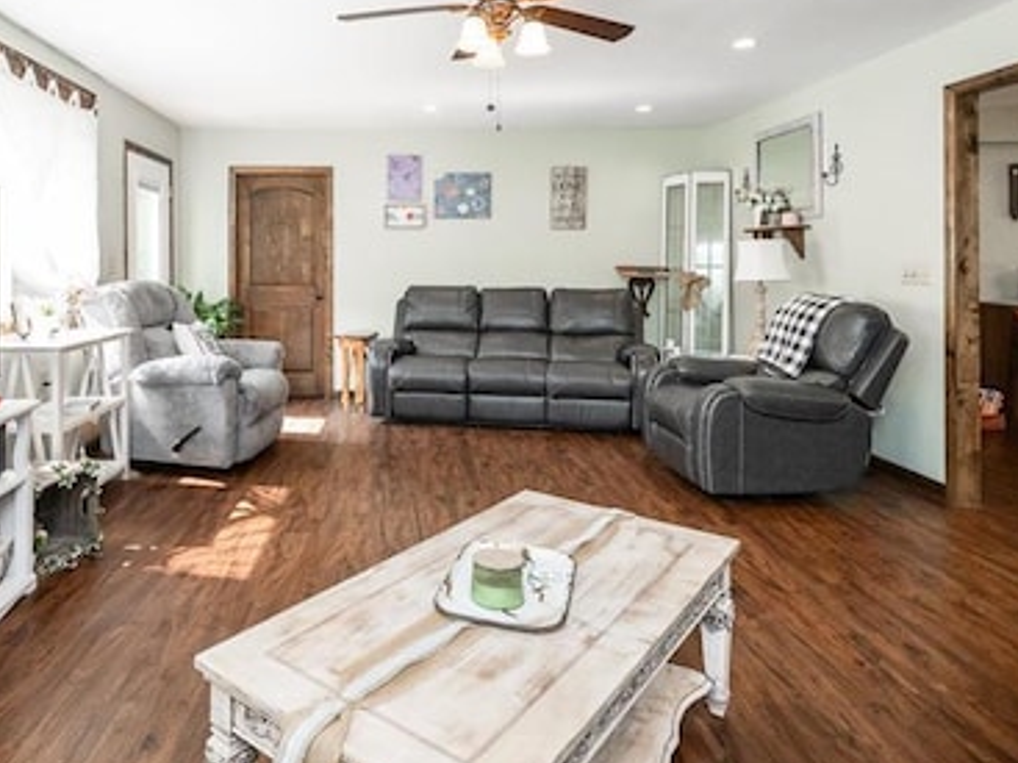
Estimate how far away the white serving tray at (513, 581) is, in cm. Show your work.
Edges: (440, 580), (572, 600)
True size ≈ 28.9 cm
Apparent size = √((572 - 440)² + (600 - 580)²) = 134 px
Focal length ≈ 680 px
Depth = focal length × true size / apparent size = 680 × 28.9 / 134 = 146.7 cm
